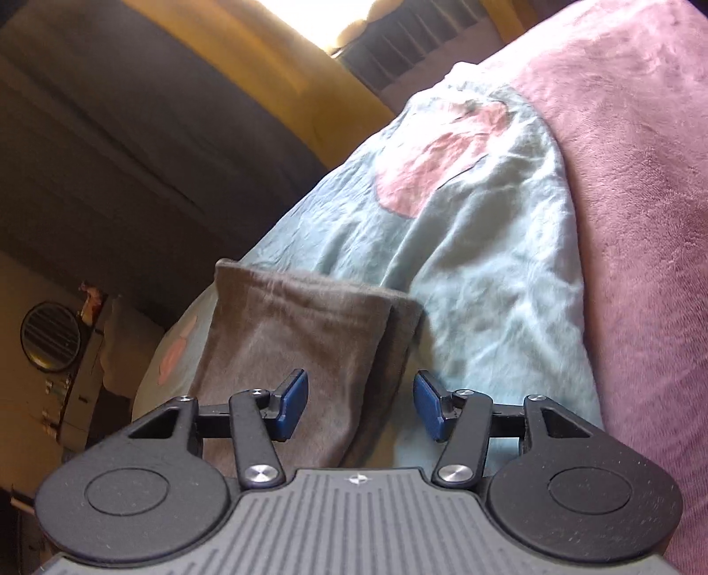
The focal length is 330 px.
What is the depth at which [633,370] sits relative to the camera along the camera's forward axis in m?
0.093

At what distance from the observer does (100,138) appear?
0.883 meters

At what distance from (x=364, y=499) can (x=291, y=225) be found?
1.295 feet

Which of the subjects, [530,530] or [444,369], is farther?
[444,369]

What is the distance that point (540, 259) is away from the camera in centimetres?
13.1

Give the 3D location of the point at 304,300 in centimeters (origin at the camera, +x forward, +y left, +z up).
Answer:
(24.2, 3.8, -0.1)

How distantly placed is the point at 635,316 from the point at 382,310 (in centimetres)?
12.7

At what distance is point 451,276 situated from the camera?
0.184 metres

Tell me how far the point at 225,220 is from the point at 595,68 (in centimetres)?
133.0

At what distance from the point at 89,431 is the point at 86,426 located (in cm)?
5.3

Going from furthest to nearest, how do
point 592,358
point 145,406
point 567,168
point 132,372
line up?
point 132,372, point 145,406, point 567,168, point 592,358

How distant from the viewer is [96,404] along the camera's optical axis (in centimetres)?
126.4

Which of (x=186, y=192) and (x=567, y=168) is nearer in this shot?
(x=567, y=168)

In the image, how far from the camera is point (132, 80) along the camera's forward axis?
0.761m

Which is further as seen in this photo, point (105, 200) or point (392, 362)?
point (105, 200)

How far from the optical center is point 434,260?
0.642 ft

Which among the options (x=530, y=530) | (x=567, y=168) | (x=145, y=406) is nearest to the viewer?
(x=530, y=530)

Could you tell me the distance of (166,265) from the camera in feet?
4.711

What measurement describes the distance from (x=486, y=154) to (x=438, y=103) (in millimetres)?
134

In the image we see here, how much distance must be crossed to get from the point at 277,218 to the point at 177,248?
527 millimetres

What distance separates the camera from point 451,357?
0.537 ft

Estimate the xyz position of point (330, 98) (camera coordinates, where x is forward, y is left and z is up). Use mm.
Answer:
(963, 87, 671)

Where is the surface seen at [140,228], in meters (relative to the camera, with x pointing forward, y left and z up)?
(1.262, 0.985, 0.322)
